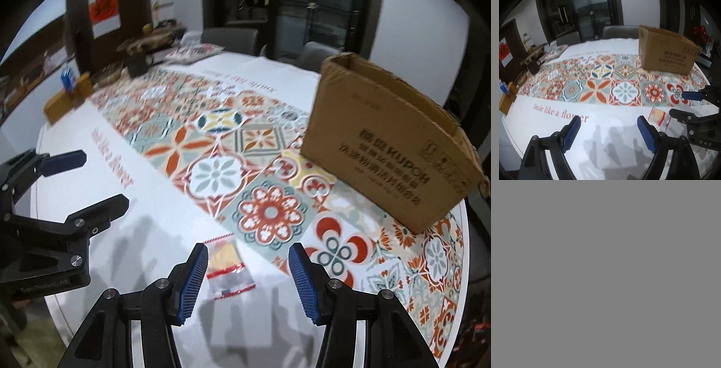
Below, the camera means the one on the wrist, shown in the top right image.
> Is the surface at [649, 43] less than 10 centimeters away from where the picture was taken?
No.
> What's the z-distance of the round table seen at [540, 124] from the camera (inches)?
8.1 inches.
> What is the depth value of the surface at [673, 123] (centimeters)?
The camera is 16.6 centimeters from the surface at [673, 123].
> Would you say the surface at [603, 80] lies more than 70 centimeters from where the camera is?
No.
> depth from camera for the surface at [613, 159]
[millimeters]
The depth is 142 millimeters.
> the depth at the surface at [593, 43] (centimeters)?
The depth is 57.2 centimeters.
